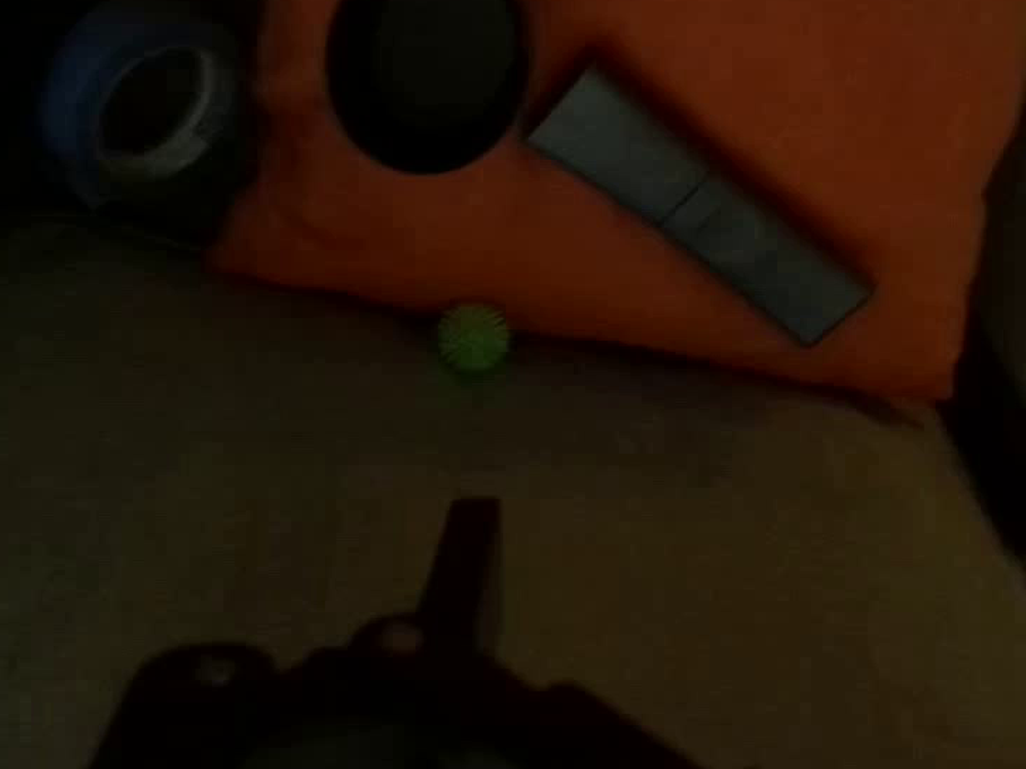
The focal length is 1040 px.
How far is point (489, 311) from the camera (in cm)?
55.1
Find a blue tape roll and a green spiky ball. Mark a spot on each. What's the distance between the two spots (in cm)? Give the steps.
Blue tape roll: at (143, 102), depth ≈ 54.9 cm
Green spiky ball: at (472, 337), depth ≈ 54.5 cm
Gap in the image plane ≈ 21.4 cm
Depth gap = 54.9 - 54.5 = 0.4 cm
Total distance = sqrt(gap in the image plane^2 + depth gap^2) = sqrt(21.4^2 + 0.4^2) = 21.4 cm
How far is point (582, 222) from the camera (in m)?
0.503
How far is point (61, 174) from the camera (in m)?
0.529
